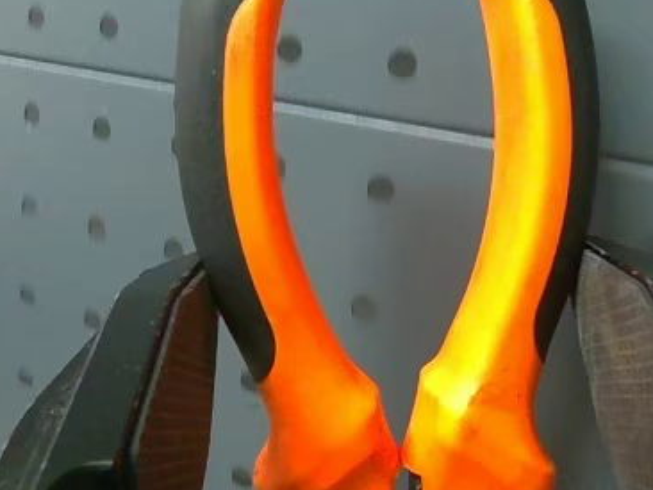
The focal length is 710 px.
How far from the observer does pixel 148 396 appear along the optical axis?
0.069 metres

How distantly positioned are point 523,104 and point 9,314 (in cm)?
16.2

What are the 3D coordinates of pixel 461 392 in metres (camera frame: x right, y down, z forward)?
(0.017, 0.018, 0.088)

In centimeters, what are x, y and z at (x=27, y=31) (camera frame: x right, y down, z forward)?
(-7.6, -5.5, 17.6)

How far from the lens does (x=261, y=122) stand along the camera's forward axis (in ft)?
0.276

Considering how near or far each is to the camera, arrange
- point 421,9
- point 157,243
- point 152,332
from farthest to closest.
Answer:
1. point 157,243
2. point 421,9
3. point 152,332

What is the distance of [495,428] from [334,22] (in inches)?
3.39

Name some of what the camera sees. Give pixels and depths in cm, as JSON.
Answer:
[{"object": "pliers", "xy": [514, 205], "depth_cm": 8.8}]

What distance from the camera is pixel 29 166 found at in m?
0.184

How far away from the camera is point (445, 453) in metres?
0.088

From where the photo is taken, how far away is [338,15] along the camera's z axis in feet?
0.451

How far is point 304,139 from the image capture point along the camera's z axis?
146 mm

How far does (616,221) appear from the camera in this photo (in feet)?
0.398

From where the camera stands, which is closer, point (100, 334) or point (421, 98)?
point (100, 334)

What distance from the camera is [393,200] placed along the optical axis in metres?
0.139

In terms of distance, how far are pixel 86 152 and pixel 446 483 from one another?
0.124 m

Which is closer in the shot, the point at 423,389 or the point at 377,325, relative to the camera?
the point at 423,389

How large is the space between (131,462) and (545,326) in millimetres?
53
